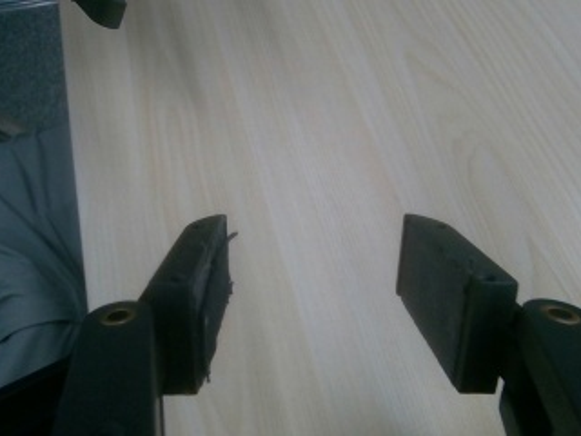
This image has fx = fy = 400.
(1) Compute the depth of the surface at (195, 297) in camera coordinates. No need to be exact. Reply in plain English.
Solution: From the viewpoint of this photo, the surface at (195, 297) is 3 inches away.
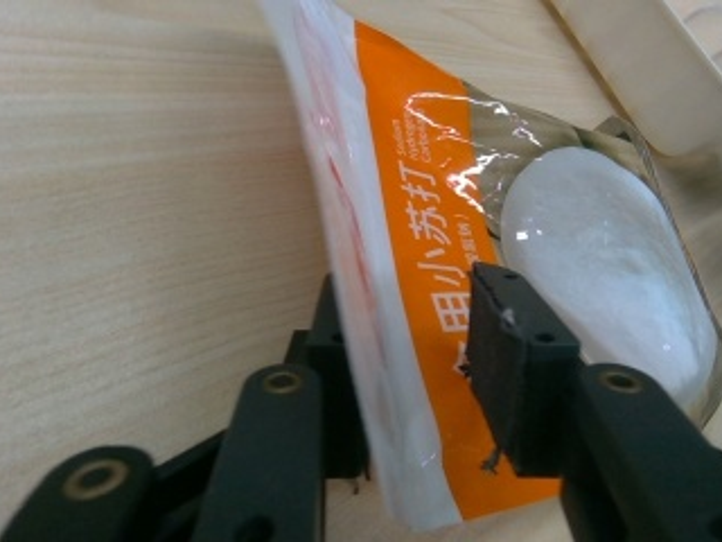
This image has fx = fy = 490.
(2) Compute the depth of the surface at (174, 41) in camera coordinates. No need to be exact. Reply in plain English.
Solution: From the viewpoint of this photo, the surface at (174, 41) is 6 inches away.
